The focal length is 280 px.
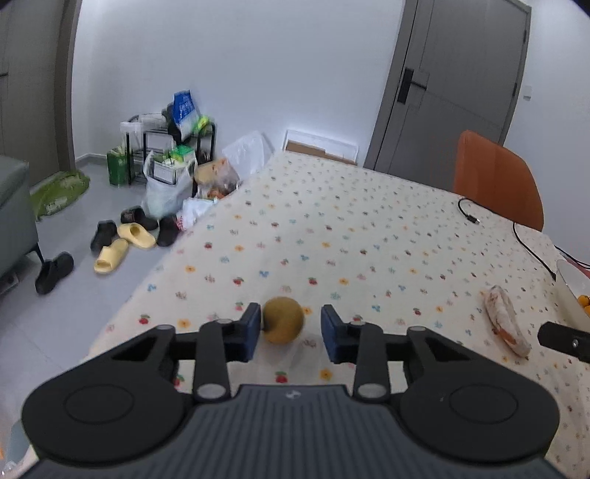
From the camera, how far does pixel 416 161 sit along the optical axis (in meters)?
1.59

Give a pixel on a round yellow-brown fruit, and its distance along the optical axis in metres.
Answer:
[283,320], 0.142 metres

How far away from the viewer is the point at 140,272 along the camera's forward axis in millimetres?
1166

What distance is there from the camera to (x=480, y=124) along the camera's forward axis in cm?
135.6

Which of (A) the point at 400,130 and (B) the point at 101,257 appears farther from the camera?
(A) the point at 400,130

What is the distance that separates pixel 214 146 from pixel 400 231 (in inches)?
68.56

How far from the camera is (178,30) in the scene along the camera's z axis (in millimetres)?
1335

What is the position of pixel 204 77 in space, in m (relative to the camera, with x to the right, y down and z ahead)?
(-0.599, -1.135, 1.522)

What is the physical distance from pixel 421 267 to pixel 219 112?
1.78 meters

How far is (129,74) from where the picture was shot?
1536 millimetres

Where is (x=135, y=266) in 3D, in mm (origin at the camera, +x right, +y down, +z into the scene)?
(-776, 98, 1187)

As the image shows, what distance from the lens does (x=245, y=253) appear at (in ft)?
0.75

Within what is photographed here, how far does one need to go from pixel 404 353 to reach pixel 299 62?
1.75m

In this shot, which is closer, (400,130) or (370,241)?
(370,241)

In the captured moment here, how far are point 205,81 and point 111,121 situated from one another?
38.13 inches

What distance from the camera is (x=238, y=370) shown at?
0.14m

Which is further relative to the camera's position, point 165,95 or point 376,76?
point 165,95

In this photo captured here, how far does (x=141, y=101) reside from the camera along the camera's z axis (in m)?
1.65
